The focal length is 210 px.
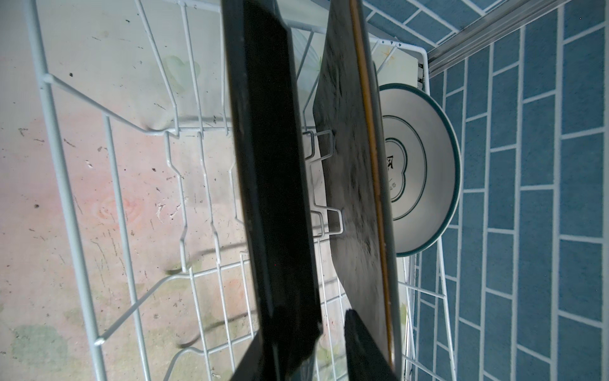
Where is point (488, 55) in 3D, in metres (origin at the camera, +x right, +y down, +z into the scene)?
(0.319, -0.243, 0.384)

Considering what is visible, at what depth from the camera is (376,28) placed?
1.285 feet

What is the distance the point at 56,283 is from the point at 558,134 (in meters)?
0.611

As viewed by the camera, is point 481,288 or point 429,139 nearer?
point 429,139

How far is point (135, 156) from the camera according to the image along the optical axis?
22.8 cm

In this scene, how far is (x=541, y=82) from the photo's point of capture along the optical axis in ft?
1.041

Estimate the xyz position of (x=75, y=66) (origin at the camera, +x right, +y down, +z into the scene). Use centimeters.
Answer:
(-22.8, -12.1, 20.8)

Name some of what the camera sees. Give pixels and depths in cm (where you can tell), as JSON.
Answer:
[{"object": "round plate", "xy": [425, 172], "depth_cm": 21.5}, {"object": "black plate", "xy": [346, 165]}]

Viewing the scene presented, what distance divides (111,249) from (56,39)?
193mm

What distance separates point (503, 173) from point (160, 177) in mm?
494

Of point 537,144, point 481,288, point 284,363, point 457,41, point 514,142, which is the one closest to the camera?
point 284,363

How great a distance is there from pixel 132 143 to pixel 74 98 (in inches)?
2.25

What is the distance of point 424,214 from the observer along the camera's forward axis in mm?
218

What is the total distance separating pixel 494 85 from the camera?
370 millimetres

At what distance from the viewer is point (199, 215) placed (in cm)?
25.3

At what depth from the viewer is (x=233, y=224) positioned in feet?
0.886

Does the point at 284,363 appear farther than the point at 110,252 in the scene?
No

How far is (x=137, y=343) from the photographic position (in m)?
0.227
